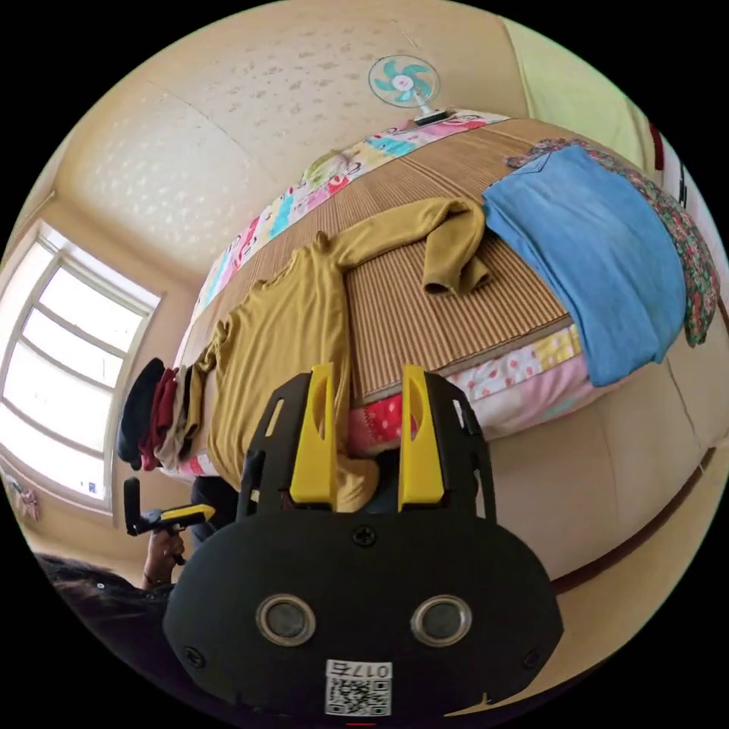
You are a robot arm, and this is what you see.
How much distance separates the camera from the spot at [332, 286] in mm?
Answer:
330 millimetres
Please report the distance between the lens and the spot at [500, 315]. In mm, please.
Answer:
201 millimetres
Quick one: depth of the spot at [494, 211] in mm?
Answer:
216 millimetres
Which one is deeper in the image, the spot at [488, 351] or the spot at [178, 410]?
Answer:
The spot at [178, 410]
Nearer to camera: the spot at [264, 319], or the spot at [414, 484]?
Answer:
The spot at [414, 484]
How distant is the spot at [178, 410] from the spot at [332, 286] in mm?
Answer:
579 millimetres
